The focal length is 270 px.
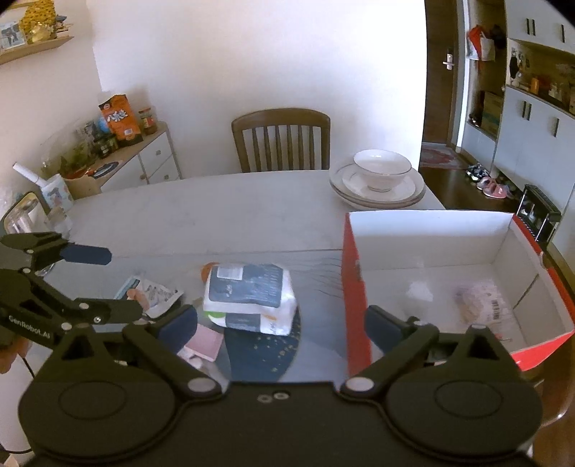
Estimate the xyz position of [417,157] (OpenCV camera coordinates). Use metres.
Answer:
(0.713, -0.465, 1.221)

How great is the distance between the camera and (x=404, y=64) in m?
0.917

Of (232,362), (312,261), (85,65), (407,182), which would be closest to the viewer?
(232,362)

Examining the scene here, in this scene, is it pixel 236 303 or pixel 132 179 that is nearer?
pixel 236 303

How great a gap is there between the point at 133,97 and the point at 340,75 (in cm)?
103.6

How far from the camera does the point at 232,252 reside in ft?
1.515

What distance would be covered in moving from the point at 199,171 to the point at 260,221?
1.019 meters

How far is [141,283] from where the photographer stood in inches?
16.50

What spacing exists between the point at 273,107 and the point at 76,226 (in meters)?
0.964

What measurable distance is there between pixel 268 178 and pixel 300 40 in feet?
2.530

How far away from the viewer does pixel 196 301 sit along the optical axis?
0.385 m

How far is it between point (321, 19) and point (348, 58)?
21.9 cm

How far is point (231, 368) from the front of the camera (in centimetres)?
30.0

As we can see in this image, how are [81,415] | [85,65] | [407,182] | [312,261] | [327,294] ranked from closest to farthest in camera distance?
[81,415], [327,294], [312,261], [407,182], [85,65]

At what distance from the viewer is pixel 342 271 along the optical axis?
0.378 m

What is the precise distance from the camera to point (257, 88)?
1073mm

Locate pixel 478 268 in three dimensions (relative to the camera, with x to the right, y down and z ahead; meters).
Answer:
(0.330, 0.037, 0.359)

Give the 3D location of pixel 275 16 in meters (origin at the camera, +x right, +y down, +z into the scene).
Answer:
(-0.025, -0.978, 0.832)

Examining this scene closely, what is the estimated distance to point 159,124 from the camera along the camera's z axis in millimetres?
1185

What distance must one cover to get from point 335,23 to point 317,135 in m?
0.545

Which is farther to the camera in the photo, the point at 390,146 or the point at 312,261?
the point at 390,146

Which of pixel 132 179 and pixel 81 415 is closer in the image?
pixel 81 415

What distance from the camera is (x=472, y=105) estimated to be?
6.614 feet
